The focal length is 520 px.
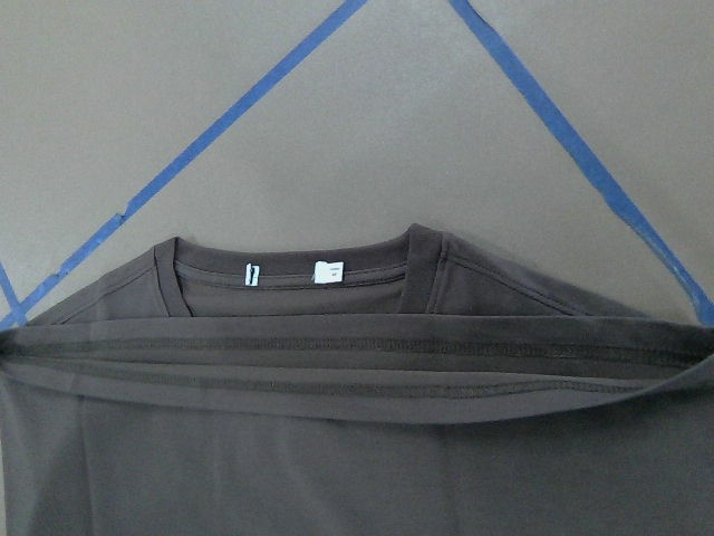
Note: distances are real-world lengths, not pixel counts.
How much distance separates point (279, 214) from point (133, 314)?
13.1 cm

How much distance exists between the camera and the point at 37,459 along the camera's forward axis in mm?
383

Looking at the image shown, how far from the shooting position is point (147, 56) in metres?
0.370

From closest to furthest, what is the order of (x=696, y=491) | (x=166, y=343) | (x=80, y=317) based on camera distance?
1. (x=696, y=491)
2. (x=166, y=343)
3. (x=80, y=317)

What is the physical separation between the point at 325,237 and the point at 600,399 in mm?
173

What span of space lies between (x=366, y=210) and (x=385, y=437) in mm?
130

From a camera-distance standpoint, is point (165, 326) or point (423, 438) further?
point (165, 326)

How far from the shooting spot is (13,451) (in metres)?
0.397

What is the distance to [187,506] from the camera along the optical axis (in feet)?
1.095

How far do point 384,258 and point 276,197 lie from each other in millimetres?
86

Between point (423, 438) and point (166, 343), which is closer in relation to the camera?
point (423, 438)

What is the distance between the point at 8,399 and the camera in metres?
0.402

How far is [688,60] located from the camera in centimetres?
25.5

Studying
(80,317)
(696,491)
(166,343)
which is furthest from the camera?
(80,317)

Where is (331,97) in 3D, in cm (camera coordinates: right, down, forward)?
(-1.6, -10.4, 31.9)

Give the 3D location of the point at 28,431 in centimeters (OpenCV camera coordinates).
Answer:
(-25.0, 12.5, 38.9)

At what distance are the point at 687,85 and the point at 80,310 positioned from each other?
1.341ft

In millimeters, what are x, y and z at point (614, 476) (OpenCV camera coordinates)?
(121, 99, 243)

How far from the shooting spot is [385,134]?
1.003ft

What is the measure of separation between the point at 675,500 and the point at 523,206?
6.15 inches

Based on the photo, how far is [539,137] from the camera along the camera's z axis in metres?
0.276

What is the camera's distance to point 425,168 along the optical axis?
0.297m

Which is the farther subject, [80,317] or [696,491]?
[80,317]
